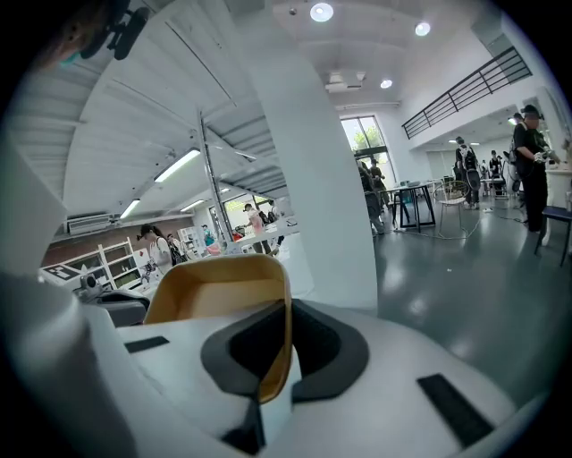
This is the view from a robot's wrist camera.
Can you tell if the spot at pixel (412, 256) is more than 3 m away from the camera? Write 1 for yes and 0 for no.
0
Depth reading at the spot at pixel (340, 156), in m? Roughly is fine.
Estimated at 0.4 m.
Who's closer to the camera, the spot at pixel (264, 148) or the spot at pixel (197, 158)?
The spot at pixel (264, 148) is in front.
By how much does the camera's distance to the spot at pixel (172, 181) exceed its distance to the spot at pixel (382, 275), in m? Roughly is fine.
Roughly 1.4 m.
